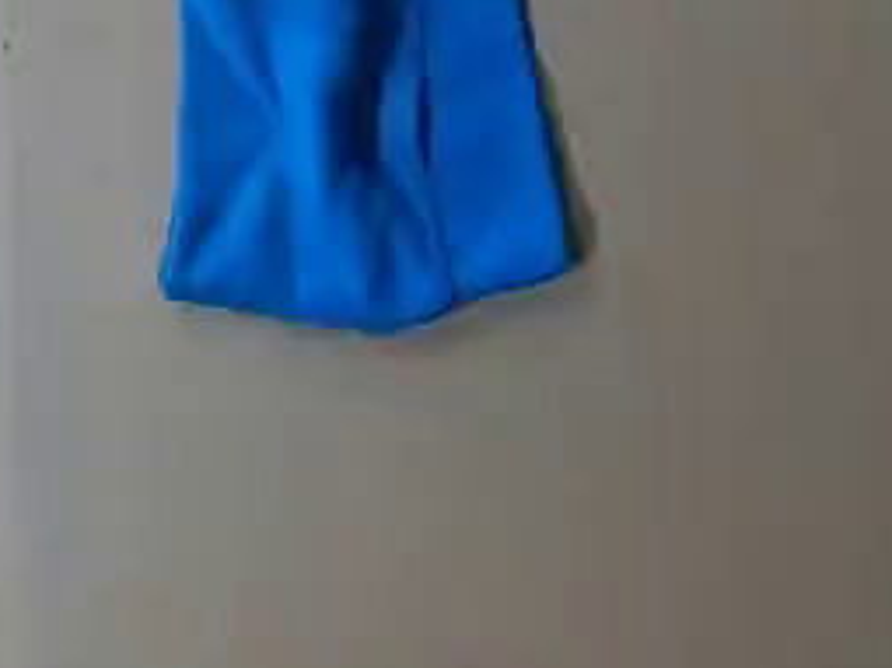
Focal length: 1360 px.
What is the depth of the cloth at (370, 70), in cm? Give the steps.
Actual size ≈ 13.6 cm
Opposite edges: (183, 100), (528, 46)
Apparent size = √((528 − 183)² + (100 − 46)²) = 349 px
Depth = focal length × actual size ÷ apparent size = 1360 × 13.6 ÷ 349 = 53.0 cm
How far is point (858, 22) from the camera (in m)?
0.531
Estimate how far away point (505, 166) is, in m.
0.536
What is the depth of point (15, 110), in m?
0.539
